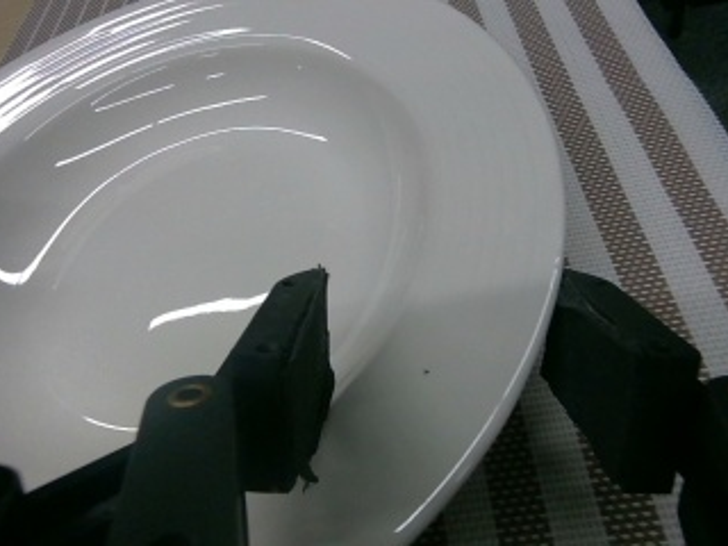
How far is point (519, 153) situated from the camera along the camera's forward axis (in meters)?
0.095

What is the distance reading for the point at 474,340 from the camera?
78mm

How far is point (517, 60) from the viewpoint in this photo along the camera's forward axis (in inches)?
7.18

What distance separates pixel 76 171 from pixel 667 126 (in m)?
0.202

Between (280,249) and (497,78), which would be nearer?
(497,78)

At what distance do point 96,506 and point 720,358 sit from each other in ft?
0.416

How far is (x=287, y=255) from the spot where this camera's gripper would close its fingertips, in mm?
51

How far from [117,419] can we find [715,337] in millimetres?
146

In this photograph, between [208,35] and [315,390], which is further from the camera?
[208,35]

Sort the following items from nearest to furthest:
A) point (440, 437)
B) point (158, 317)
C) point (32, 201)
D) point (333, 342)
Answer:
1. point (440, 437)
2. point (333, 342)
3. point (158, 317)
4. point (32, 201)

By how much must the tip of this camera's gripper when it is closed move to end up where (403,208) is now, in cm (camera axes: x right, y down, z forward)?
(-0.6, -2.2, 0.8)

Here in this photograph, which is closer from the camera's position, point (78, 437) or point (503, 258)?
point (503, 258)

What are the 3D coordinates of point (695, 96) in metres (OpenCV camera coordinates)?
(0.108, -0.057, 0.153)

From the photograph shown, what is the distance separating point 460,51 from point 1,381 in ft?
0.487

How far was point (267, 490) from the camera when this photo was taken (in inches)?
2.77

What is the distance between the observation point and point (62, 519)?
6.3 cm

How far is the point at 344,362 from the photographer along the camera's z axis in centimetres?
9.5

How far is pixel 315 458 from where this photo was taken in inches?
2.99

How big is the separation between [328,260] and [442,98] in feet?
0.166

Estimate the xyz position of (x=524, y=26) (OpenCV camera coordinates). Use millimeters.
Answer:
(64, -98, 191)

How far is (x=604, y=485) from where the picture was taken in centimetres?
10.3

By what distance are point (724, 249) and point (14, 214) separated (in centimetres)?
22.0

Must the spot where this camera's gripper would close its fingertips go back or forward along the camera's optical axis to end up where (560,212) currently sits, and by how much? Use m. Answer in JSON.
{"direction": "back", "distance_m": 0.027}

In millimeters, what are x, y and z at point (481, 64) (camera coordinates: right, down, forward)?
(28, -50, 118)

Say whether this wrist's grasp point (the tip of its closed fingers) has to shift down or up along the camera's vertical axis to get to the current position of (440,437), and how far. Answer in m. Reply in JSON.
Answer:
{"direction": "down", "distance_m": 0.017}

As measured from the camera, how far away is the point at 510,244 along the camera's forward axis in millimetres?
86

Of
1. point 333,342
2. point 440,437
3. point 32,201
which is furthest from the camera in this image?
point 32,201
